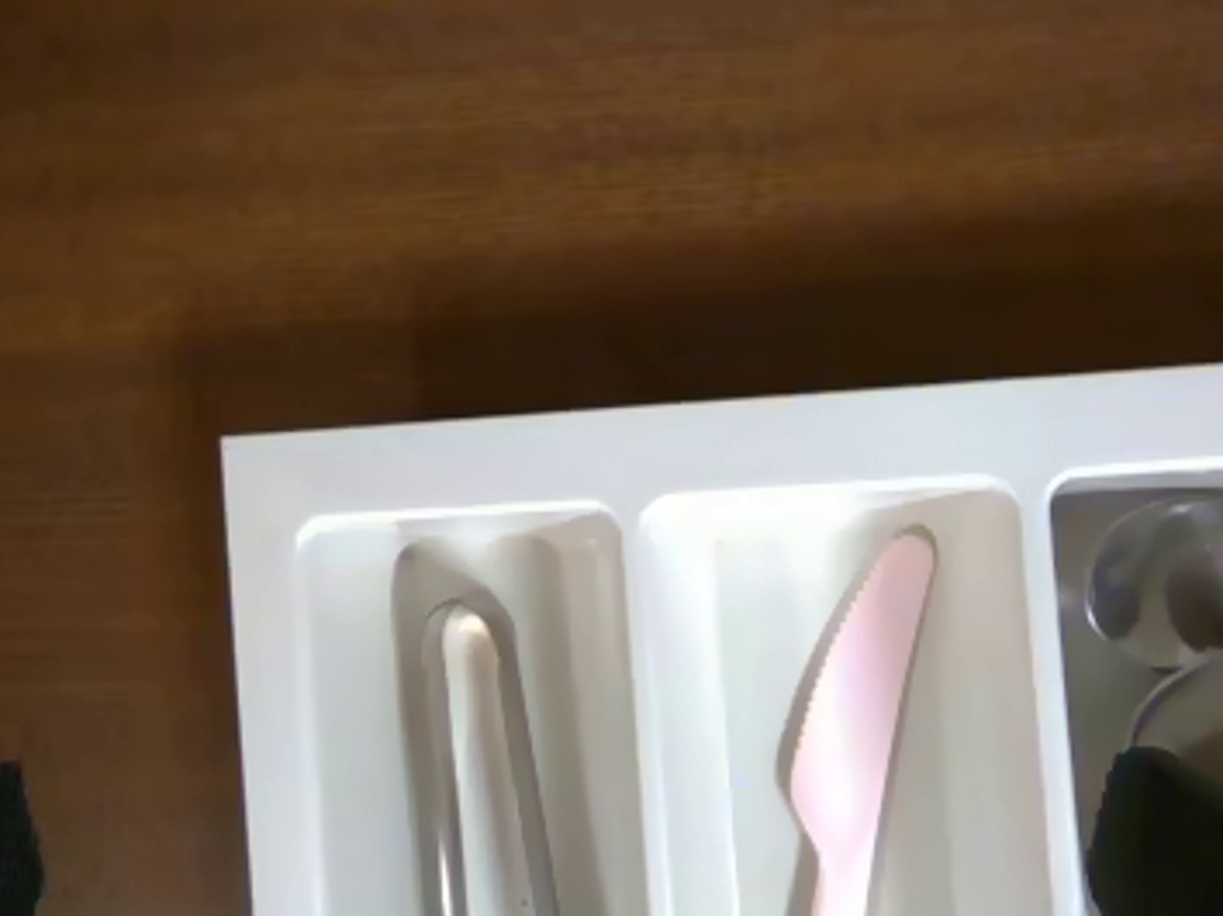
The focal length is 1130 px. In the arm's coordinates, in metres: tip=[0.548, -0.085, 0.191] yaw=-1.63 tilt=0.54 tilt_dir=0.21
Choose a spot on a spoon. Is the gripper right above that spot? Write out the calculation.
Spoon: at (1210, 575)
Where the gripper would land: (686, 603)
Offset right in the image ≈ 0.120 m
Offset up in the image ≈ 0.009 m
Image right, in the arm's axes = (cos(yaw), sin(yaw)) = (cos(-1.63), sin(-1.63)) = (-0.059, -0.998)
Image up, in the arm's axes = (-sin(yaw), cos(yaw)) = (0.998, -0.059)
Move = offset right * image right + offset up * image up = 0.120 * (-0.059, -0.998) + 0.009 * (0.998, -0.059) = (0.002, -0.120) m
Target = tip + move = (0.548, -0.085) + (0.002, -0.120) = (0.550, -0.205) m
Length of the move = sqrt(0.002^2 + (-0.120)^2) = 0.120 m
Lined up (within 0.02 m)? 0.120 >= 0.02, so no
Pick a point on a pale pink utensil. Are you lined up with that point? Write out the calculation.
Pale pink utensil: at (851, 724)
Where the gripper would land: (686, 603)
Offset right in the image ≈ 0.040 m
Offset up in the image ≈ -0.030 m
Image right, in the arm's axes = (cos(yaw), sin(yaw)) = (cos(-1.63), sin(-1.63)) = (-0.059, -0.998)
Image up, in the arm's axes = (-sin(yaw), cos(yaw)) = (0.998, -0.059)
Move = offset right * image right + offset up * image up = 0.040 * (-0.059, -0.998) + (-0.030) * (0.998, -0.059) = (-0.032, -0.038) m
Target = tip + move = (0.548, -0.085) + (-0.032, -0.038) = (0.516, -0.123) m
Length of the move = sqrt((-0.032)^2 + (-0.038)^2) = 0.050 m
Lined up (within 0.02 m)? 0.050 >= 0.02, so no
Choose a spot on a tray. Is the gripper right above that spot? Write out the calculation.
Tray: at (665, 530)
Where the gripper would land: (686, 603)
Offset right in the image ≈ -0.004 m
Offset up in the image ≈ 0.018 m
Image right, in the arm's axes = (cos(yaw), sin(yaw)) = (cos(-1.63), sin(-1.63)) = (-0.059, -0.998)
Image up, in the arm's axes = (-sin(yaw), cos(yaw)) = (0.998, -0.059)
Move = offset right * image right + offset up * image up = -0.004 * (-0.059, -0.998) + 0.018 * (0.998, -0.059) = (0.018, 0.003) m
Target = tip + move = (0.548, -0.085) + (0.018, 0.003) = (0.566, -0.082) m
Length of the move = sqrt(0.018^2 + 0.003^2) = 0.018 m
Lined up (within 0.02 m)? 0.018 < 0.02, so yes
